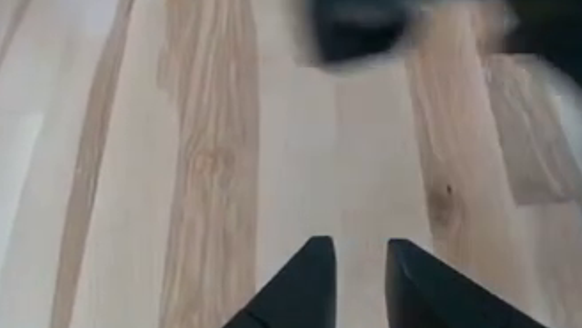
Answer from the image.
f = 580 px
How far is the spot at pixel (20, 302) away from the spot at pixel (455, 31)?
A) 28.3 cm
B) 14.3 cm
A) 28.3 cm
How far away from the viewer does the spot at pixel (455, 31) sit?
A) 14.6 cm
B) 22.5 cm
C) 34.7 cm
C) 34.7 cm
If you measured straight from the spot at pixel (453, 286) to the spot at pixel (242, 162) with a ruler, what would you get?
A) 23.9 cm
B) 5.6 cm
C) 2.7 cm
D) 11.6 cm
A) 23.9 cm
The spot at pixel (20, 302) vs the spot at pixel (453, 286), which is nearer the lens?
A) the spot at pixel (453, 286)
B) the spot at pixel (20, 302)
A) the spot at pixel (453, 286)
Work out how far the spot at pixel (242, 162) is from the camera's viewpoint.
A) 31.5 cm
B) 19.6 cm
A) 31.5 cm
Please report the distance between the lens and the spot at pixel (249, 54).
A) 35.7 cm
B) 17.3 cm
A) 35.7 cm
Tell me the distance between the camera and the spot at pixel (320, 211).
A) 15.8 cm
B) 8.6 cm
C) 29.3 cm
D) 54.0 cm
C) 29.3 cm
